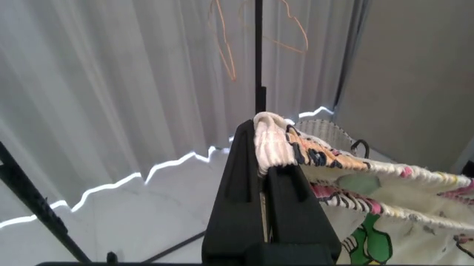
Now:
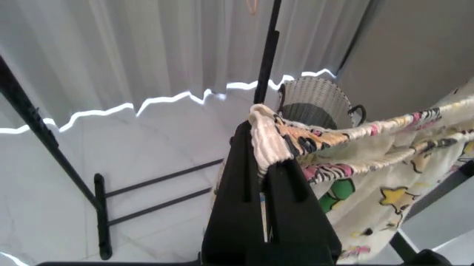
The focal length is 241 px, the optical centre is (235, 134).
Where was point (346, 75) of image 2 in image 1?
[343, 109]
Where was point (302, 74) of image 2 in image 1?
[300, 115]
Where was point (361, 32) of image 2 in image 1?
[347, 69]
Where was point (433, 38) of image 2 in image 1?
[415, 63]
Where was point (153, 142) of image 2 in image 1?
[164, 209]
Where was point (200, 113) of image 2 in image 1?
[207, 172]
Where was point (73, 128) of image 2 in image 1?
[85, 207]
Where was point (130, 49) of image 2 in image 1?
[133, 122]
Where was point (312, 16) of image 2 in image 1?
[297, 63]
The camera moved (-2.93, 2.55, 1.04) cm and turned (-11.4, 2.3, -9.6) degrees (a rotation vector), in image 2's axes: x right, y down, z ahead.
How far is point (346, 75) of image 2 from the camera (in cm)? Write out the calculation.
Match in image 1: (343, 109)
Lens distortion: small
Corrected for the turn = (343, 109) rotated by (11.4, -2.3, 9.6) degrees = (342, 78)
Parallax in x = 342 - 346 = -4 px, too small to triangulate
Depth by eye ~ 172.7 cm
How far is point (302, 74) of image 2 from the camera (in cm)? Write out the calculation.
Match in image 1: (300, 115)
Lens distortion: small
Corrected for the turn = (300, 115) rotated by (11.4, -2.3, 9.6) degrees = (298, 77)
Parallax in x = 298 - 302 = -4 px, too small to triangulate
Depth by eye ~ 192.2 cm
